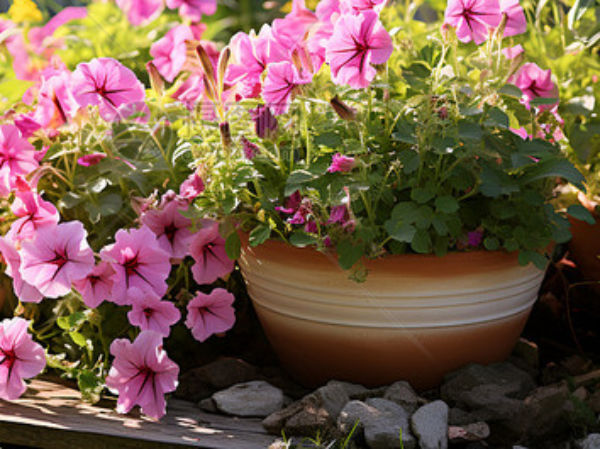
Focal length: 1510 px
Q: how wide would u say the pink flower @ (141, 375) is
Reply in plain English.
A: 0.07 metres
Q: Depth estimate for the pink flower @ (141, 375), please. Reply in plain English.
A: Approximately 1.46 metres.
